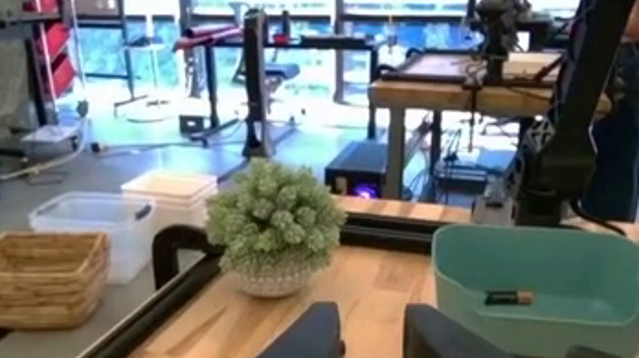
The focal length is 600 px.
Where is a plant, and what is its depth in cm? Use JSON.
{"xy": [276, 217], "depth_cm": 59.5}
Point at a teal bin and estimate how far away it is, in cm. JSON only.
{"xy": [592, 272], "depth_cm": 62.9}
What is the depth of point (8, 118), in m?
4.424
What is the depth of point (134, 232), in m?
2.514
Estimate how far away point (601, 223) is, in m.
0.808
